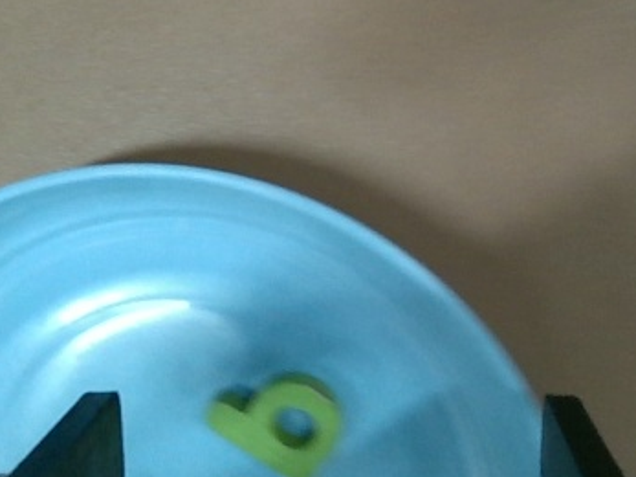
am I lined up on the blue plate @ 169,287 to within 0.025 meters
no
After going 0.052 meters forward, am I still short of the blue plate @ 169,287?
no
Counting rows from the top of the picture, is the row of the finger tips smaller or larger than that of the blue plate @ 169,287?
larger
